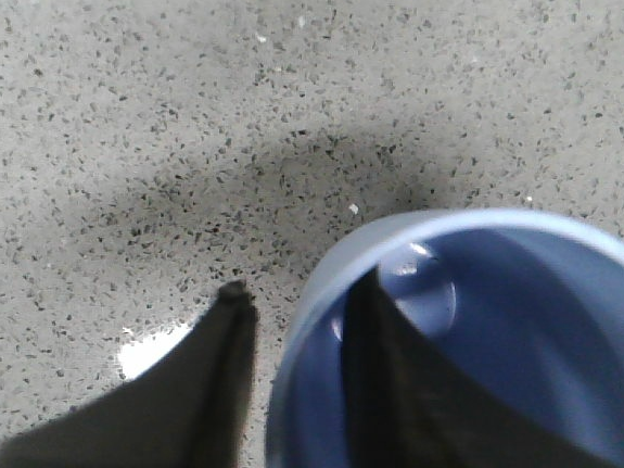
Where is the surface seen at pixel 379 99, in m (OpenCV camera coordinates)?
(0.024, -0.049, 0.190)

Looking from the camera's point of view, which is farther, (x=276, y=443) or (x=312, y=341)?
(x=312, y=341)

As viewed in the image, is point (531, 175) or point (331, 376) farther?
point (531, 175)

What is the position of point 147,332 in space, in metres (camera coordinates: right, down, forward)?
(-0.059, 0.035, 0.193)

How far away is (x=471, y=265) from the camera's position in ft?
0.576

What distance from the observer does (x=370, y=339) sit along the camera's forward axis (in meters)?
0.103

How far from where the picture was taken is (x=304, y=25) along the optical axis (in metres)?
0.187

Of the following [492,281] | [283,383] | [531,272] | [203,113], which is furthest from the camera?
[203,113]

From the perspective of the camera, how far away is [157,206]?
0.190 m

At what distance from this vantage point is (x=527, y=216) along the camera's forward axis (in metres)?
0.115

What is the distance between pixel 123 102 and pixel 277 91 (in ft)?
0.179

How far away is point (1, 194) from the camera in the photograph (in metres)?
0.187

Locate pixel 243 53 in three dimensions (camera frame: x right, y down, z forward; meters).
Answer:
(-0.024, -0.064, 0.187)

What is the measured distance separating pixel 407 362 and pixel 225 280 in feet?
0.378

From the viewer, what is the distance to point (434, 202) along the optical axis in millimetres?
194

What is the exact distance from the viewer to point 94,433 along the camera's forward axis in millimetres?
65

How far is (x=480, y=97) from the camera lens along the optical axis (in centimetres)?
19.2

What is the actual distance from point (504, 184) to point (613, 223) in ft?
0.140

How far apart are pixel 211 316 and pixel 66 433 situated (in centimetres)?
4.0

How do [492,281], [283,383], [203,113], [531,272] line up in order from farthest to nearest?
[203,113], [492,281], [531,272], [283,383]

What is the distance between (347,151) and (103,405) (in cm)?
13.6

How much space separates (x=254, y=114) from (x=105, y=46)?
0.057 metres

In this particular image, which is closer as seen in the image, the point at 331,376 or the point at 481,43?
the point at 331,376
